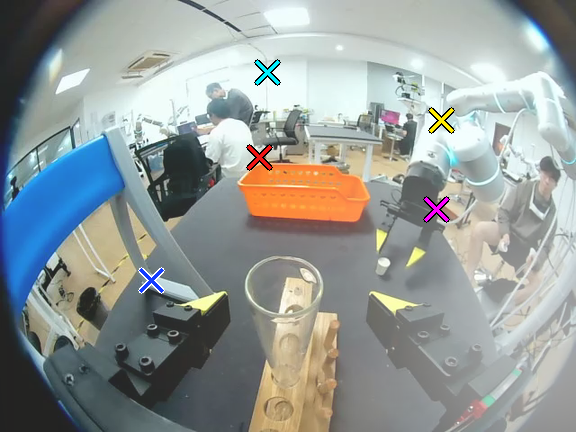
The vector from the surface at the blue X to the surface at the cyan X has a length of 5.40 m.
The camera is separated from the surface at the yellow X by 3.81 m.
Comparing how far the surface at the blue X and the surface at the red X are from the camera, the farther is the surface at the red X.
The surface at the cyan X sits 3.76 m from the camera.
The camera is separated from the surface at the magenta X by 1.95 m.
